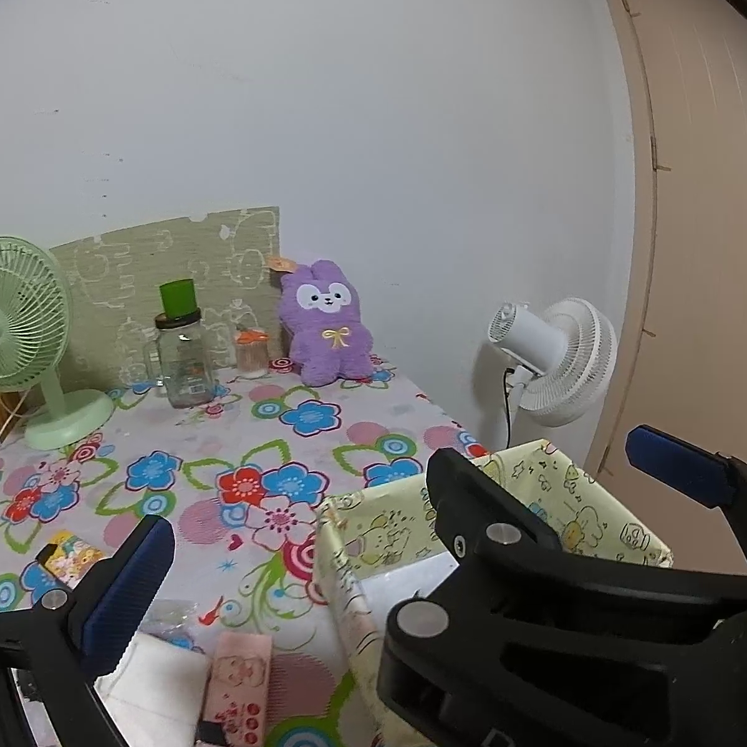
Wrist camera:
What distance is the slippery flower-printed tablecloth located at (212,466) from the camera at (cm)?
Approximately 42.9 cm
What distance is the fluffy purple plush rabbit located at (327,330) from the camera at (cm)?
Approximately 58.4 cm
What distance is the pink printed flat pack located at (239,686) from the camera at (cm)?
Approximately 19.9 cm
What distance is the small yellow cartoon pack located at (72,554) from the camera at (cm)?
Approximately 27.3 cm
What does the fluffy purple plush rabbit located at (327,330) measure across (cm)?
Approximately 12.3 cm
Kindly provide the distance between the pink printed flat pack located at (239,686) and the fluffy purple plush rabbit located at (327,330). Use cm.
Approximately 49.4 cm
